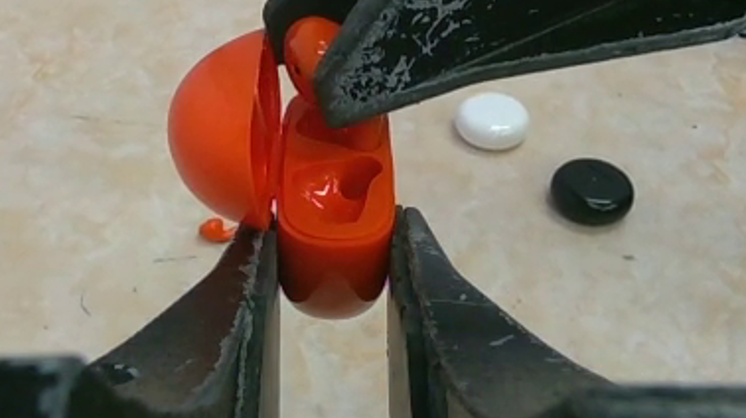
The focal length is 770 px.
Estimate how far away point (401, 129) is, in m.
0.54
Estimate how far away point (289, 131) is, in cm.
14.3
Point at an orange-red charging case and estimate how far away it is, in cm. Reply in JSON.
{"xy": [336, 217], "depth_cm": 13.0}
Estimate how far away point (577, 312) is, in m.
0.41
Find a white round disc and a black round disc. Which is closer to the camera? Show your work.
White round disc: pixel (492, 121), depth ≈ 51.4 cm
Black round disc: pixel (593, 190), depth ≈ 45.9 cm
Depths: 45.9 < 51.4
Answer: black round disc
